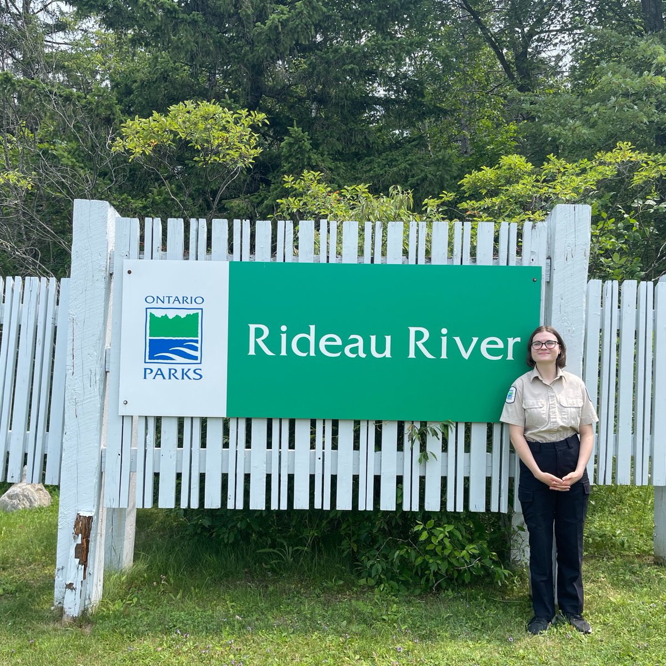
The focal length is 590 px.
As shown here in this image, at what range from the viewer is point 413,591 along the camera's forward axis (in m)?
3.92

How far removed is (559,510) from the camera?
11.5ft

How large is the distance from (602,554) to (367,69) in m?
9.35

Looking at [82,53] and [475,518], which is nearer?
[475,518]

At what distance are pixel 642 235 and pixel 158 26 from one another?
8.70 m

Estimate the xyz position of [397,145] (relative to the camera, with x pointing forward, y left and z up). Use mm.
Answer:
(11812, -1304, 3789)

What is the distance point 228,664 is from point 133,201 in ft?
27.7

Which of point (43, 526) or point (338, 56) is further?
point (338, 56)

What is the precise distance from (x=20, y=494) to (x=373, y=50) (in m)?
9.12

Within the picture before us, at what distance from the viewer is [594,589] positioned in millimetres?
3977

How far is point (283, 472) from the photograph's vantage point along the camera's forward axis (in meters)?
3.71

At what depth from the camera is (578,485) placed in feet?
11.2

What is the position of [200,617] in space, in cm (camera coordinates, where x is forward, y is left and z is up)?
(361, 82, -176)

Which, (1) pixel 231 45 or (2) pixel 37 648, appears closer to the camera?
(2) pixel 37 648

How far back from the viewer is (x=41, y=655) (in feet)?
10.6

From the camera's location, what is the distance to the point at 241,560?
433 centimetres

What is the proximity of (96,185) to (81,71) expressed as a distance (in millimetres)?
4852

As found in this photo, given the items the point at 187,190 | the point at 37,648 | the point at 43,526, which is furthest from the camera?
the point at 187,190

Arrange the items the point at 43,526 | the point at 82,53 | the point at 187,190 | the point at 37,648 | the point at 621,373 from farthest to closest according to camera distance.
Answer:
the point at 82,53 > the point at 187,190 > the point at 43,526 > the point at 621,373 > the point at 37,648

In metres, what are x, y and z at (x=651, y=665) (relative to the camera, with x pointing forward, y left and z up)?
(3.08, -1.68, -1.75)

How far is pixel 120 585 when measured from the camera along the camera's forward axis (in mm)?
3998

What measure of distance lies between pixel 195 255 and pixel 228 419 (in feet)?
3.57

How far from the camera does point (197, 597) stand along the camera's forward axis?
3.90 meters
